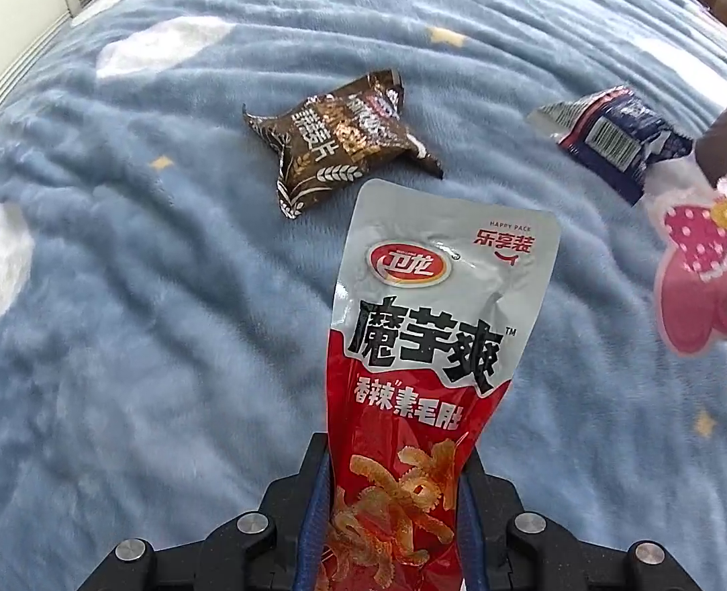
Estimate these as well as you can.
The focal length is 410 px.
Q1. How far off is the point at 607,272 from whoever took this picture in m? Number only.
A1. 0.179

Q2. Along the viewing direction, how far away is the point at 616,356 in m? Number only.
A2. 0.162

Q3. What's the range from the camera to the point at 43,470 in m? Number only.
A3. 0.150

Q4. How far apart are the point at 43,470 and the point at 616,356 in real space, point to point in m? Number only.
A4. 0.289

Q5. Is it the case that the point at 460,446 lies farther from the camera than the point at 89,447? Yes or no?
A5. No.

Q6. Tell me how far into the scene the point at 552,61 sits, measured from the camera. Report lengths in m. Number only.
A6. 0.260

